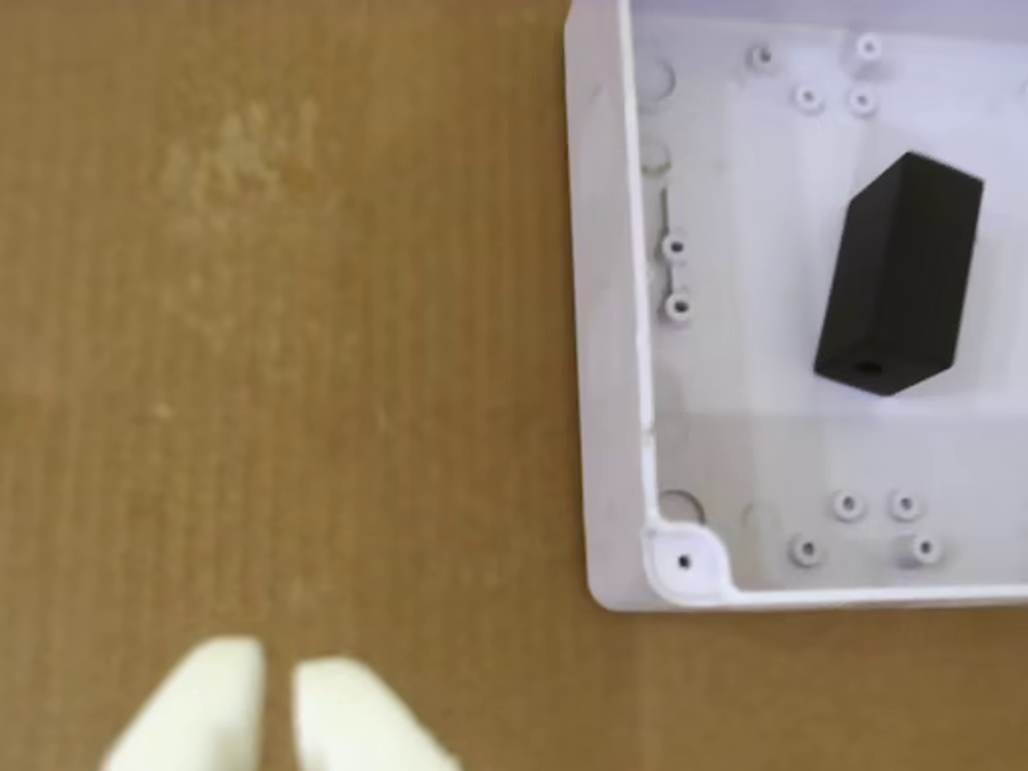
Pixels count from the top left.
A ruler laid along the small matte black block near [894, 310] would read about 0.03 metres.
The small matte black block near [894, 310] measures 0.02 metres across.
